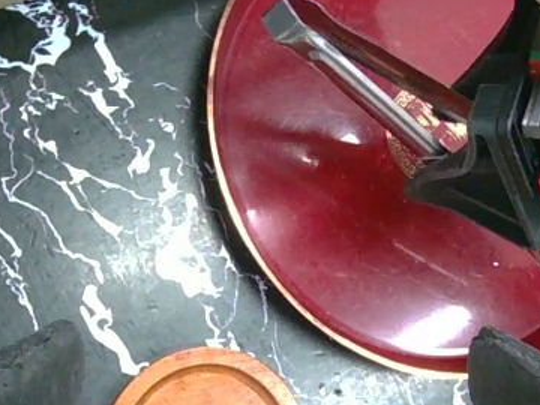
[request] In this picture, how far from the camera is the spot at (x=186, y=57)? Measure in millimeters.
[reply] 383mm
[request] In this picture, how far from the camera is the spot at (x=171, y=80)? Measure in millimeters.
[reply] 378mm
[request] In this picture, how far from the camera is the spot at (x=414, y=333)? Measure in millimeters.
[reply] 382mm
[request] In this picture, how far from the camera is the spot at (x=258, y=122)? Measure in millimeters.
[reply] 384mm
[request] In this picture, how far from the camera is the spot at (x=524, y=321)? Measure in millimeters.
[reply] 404mm
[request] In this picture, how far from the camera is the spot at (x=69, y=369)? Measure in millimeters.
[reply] 138mm
